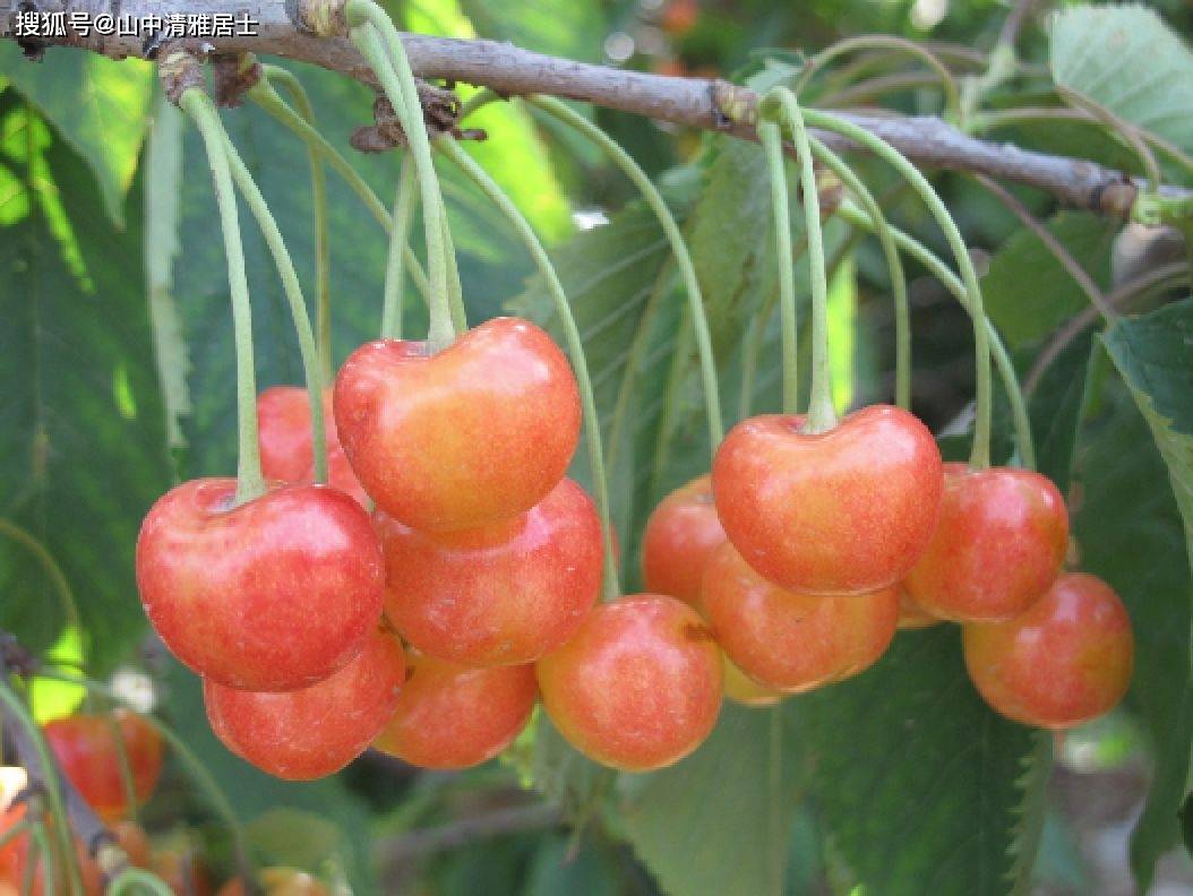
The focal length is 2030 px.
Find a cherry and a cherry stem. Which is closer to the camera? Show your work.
Cherry: pixel (262, 582), depth: about 18.5 cm
Cherry stem: pixel (568, 332), depth: about 21.0 cm
Depths: 18.5 < 21.0
Closer: cherry
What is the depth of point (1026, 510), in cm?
22.0
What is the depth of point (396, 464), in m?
0.183
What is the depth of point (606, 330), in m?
0.282
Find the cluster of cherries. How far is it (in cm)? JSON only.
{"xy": [531, 576], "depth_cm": 19.9}
